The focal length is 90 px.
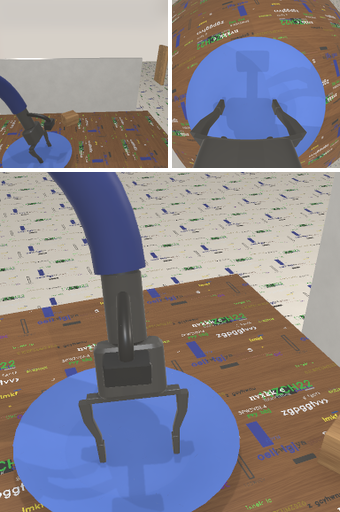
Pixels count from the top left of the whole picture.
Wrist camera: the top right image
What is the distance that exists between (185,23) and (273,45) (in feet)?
0.831

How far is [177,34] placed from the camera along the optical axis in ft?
0.458

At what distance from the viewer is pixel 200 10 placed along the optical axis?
14.1 cm

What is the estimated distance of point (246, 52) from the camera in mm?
123

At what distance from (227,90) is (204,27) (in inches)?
6.12

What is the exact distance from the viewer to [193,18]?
141mm

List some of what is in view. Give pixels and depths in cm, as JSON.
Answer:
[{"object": "plate", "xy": [254, 90], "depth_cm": 13.4}]

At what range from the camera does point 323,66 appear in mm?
140

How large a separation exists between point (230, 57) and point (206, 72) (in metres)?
0.046

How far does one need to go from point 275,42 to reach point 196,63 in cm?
14.8

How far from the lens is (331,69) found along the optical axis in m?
0.140

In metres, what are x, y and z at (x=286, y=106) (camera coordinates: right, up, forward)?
(0.052, -0.038, 0.134)

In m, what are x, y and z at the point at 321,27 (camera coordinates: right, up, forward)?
(0.170, 0.142, 0.142)

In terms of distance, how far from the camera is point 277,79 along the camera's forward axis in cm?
13.5

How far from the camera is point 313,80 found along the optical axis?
0.390 feet
